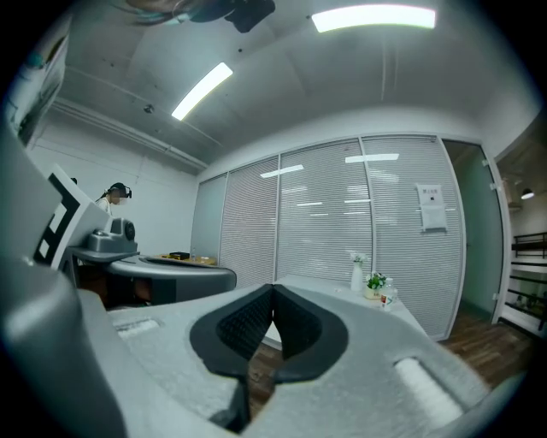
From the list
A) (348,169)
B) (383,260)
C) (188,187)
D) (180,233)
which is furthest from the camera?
(188,187)

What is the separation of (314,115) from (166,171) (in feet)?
10.402

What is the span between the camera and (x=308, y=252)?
142.1 cm

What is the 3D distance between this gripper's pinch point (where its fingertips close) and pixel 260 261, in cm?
167.5

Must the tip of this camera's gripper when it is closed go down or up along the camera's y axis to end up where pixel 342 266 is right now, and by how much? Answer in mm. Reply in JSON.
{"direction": "down", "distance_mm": 438}

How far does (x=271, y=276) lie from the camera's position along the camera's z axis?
5.169ft

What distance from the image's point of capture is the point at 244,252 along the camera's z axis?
184.7 centimetres

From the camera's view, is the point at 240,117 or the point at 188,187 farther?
the point at 188,187

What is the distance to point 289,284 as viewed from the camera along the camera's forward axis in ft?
3.568

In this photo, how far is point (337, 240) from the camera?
1.290m

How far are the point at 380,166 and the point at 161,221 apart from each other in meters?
3.720

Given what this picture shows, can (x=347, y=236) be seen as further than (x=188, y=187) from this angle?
No

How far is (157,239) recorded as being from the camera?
2081 millimetres

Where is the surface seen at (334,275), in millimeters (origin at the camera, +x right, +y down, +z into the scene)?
(657, 599, 1239)

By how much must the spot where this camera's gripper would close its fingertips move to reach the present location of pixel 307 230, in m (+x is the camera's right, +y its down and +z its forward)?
(0.406, 0.073, 1.366)

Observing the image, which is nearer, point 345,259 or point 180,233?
point 345,259

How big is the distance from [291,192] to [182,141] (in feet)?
9.952

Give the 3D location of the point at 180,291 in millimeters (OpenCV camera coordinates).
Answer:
(-68, 53, 76)

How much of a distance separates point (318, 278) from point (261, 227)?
0.978m

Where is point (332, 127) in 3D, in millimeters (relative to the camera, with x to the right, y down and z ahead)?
(820, -1291, 1477)

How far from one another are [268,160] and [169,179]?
2301 millimetres

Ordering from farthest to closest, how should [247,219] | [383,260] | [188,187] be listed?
[188,187] > [247,219] > [383,260]

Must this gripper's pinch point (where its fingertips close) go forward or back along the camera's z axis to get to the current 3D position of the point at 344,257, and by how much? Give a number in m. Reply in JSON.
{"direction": "forward", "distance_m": 1.122}

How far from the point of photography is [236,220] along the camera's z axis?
2.032m

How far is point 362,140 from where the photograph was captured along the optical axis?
126.6 centimetres

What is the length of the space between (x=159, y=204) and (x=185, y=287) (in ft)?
10.302

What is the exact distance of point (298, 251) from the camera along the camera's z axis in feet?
4.868
